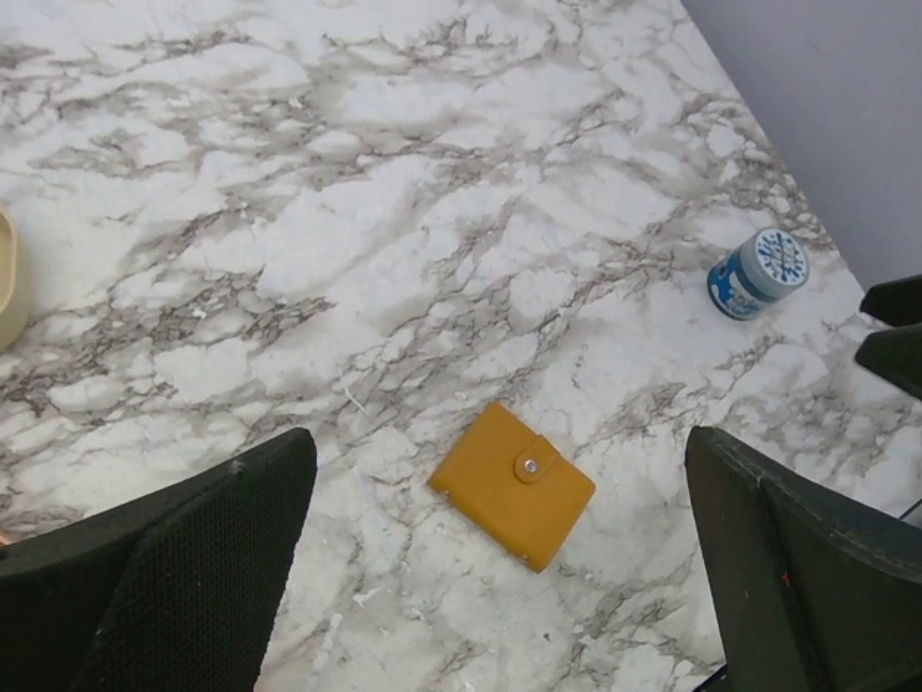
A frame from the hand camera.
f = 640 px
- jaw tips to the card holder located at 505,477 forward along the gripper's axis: 5.9 inches
